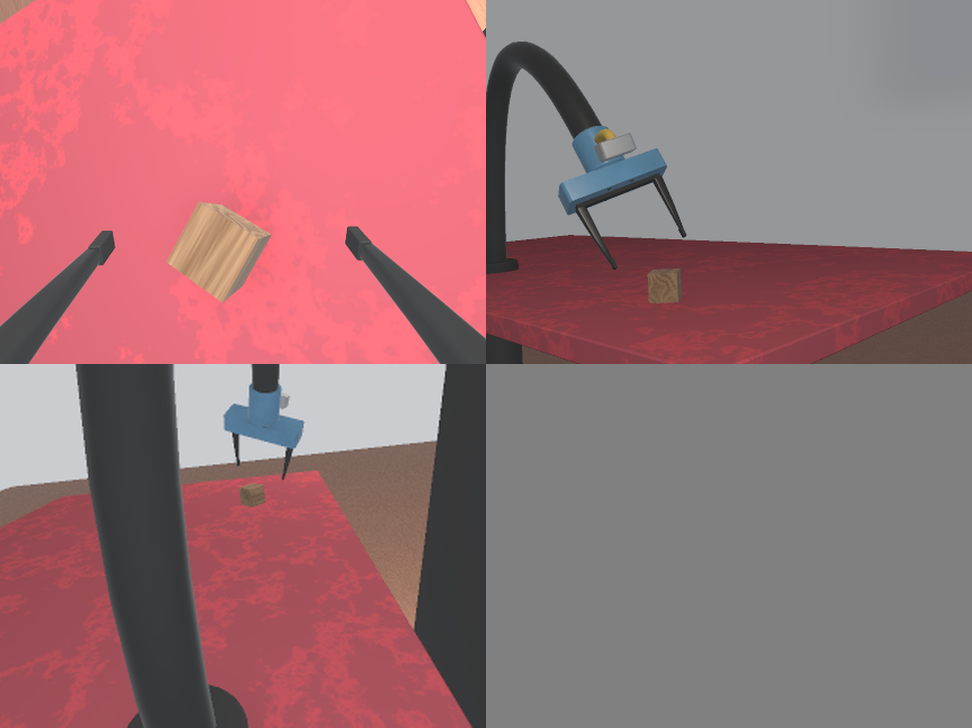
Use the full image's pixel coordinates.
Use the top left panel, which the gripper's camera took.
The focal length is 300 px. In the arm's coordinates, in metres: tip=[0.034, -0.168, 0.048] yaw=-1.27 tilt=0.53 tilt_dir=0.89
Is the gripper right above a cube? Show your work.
Cube: pixel (217, 250)
Spot straight below the gripper: (247, 233)
Gap right in the image: about -0.017 m
Gap up in the image: about -0.010 m
Image right, in the arm's axes = (cos(yaw), sin(yaw)) = (cos(-1.27), sin(-1.27)) = (0.296, -0.955)
Image up, in the arm's axes = (-sin(yaw), cos(yaw)) = (0.955, 0.296)
Move = gap right * image right + gap up * image up = -0.017 * (0.296, -0.955) + (-0.010) * (0.955, 0.296) = (-0.015, 0.013) m
Target = tip + move = (0.034, -0.168) + (-0.015, 0.013) = (0.019, -0.155) m
Length of the move = sqrt((-0.015)^2 + 0.013^2) = 0.01985 m
Lined up (within 0.02 m)? 0.01985 < 0.02, so yes
